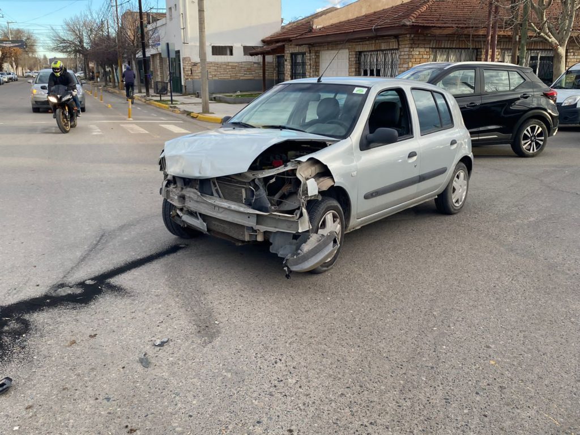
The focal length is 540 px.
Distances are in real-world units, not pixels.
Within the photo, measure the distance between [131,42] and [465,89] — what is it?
1424 inches

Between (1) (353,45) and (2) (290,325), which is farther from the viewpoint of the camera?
(1) (353,45)

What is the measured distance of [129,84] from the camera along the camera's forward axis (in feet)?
99.1

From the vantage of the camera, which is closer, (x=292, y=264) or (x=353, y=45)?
(x=292, y=264)

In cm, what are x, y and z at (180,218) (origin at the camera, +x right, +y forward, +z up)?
(-106, 523, -1)

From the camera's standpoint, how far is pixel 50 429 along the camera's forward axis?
2.75m

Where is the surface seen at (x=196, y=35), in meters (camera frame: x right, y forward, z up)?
(-6.22, 35.81, 12.16)

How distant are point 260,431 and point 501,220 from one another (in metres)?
4.88

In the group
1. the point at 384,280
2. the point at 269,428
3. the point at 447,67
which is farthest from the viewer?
the point at 447,67

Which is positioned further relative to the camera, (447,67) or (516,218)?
(447,67)

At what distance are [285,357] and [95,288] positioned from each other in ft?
6.29

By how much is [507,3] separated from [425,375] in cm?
2047

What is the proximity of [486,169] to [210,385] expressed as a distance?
8.32m

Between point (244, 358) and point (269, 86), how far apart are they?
3497 cm

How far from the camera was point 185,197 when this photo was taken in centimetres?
494

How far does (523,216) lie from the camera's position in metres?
6.81

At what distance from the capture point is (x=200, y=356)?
345cm

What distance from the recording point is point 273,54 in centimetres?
2997

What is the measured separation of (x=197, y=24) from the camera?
35938 mm

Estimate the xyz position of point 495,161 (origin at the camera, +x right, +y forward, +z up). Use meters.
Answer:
(4.18, 10.90, 1.13)

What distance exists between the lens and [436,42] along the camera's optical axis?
19359 mm

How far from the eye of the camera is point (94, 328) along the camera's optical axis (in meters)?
3.80

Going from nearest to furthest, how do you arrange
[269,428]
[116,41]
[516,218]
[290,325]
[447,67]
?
1. [269,428]
2. [290,325]
3. [516,218]
4. [447,67]
5. [116,41]
